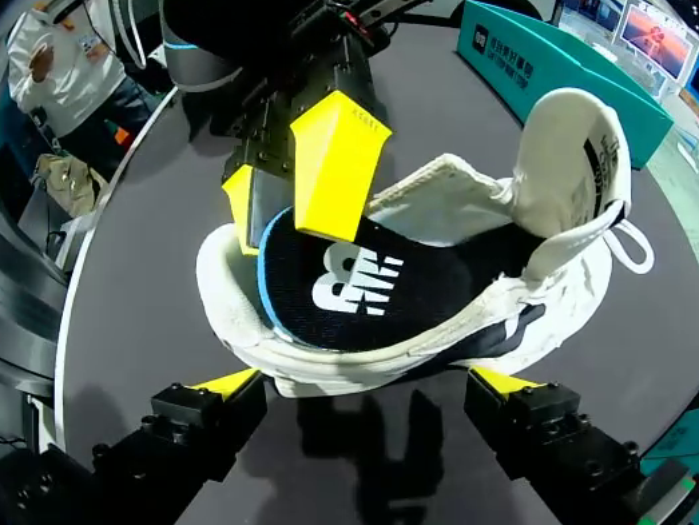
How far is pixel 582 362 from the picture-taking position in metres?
0.169

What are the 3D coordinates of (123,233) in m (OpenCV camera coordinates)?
(-0.278, -0.038, 0.265)

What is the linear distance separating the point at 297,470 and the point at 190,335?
0.134 metres

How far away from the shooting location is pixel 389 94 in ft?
1.170

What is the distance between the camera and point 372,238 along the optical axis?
135mm

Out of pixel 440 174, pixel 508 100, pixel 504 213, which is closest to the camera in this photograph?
pixel 440 174

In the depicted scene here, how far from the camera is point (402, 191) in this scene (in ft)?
0.416

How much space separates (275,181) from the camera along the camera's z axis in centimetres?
10.6

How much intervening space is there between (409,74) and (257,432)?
52.0cm

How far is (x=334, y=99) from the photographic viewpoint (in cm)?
7.1

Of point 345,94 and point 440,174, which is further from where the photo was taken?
point 440,174

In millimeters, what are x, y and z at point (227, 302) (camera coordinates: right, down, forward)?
(-42, 13, 91)

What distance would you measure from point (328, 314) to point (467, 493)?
16.6cm

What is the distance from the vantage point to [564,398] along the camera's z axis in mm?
57

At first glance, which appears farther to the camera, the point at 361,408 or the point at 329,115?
the point at 361,408

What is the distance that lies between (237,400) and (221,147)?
1.085ft

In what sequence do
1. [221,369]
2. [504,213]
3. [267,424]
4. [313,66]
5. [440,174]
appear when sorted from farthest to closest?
[221,369] → [267,424] → [504,213] → [440,174] → [313,66]

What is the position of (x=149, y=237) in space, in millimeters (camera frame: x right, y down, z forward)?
(-223, -30, 257)

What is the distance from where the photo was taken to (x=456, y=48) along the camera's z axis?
48.0 cm

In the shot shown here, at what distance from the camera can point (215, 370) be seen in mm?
189

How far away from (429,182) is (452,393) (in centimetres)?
14.2

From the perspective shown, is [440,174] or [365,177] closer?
[365,177]

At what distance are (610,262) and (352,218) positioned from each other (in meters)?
0.217
